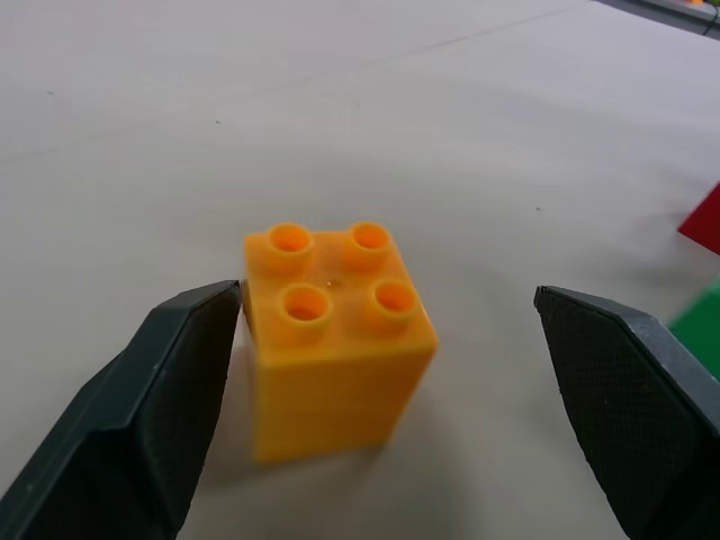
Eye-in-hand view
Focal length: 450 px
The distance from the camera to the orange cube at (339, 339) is 8.3 centimetres.
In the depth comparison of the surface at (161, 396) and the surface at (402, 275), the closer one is the surface at (161, 396).
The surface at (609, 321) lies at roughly 7.4 centimetres from the camera.
